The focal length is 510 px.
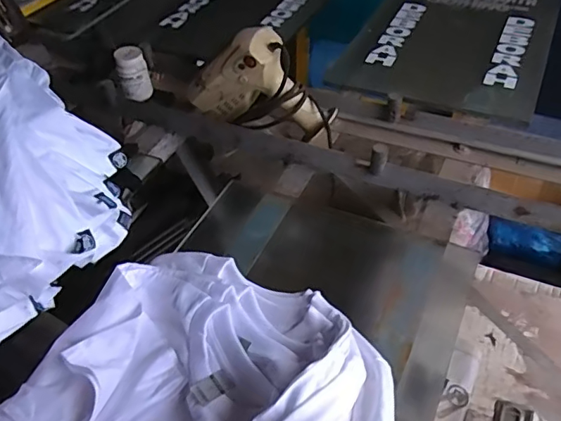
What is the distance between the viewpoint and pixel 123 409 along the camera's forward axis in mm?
558

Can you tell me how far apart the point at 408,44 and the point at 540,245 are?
95.3 cm

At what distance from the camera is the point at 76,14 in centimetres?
158.0

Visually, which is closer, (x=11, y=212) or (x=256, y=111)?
(x=11, y=212)

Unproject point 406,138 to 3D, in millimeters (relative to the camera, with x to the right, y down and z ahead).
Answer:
(235, -135, 943)

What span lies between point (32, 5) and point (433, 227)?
1431mm

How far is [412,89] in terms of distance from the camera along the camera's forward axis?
112.0 centimetres

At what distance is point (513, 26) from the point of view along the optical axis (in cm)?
123.8

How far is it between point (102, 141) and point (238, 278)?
10.69 inches

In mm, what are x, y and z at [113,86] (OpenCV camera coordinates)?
(-368, -272, 1114)

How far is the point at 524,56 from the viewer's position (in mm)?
1120

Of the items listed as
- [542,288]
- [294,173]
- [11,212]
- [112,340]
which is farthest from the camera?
[542,288]

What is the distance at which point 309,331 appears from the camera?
603 mm

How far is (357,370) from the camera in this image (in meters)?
0.515

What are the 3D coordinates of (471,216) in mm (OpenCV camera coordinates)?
(618, 19, 1633)

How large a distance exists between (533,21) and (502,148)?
0.563 m

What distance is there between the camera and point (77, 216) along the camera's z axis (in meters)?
0.620

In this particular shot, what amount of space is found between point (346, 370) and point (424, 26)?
3.369ft

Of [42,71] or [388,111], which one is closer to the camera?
[42,71]

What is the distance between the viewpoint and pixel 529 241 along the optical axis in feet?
5.774

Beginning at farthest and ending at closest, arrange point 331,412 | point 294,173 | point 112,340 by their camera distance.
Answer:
point 294,173 → point 112,340 → point 331,412

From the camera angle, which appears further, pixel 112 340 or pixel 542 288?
pixel 542 288

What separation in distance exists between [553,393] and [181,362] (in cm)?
98.0
